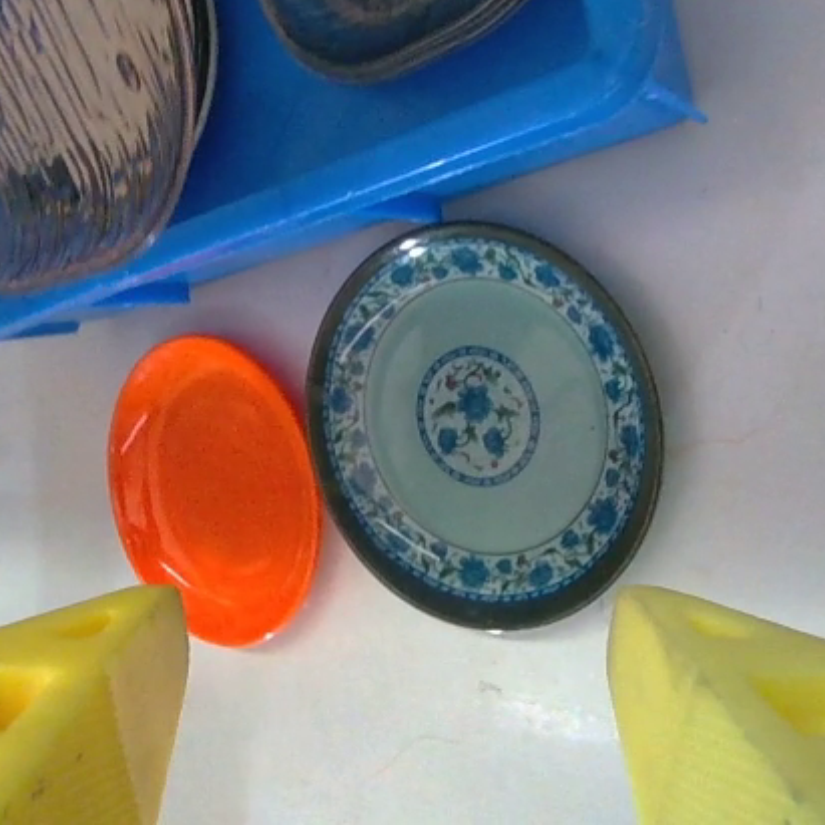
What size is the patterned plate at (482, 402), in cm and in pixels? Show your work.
True size ≈ 14.8 cm
Edges: (420, 231), (549, 619)
Size in pixels = √((549 - 420)² + (619 - 231)²) = 409 px
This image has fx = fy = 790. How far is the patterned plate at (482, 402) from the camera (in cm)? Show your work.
Depth = focal length × true size / size in pixels = 790 × 14.8 / 409 = 28.6 cm
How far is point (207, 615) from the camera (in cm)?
38.7
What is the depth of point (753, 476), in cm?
24.7
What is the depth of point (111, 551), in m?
0.459
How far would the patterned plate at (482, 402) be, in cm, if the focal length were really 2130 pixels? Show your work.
Depth = focal length × true size / size in pixels = 2130 × 14.8 / 409 = 77.1 cm
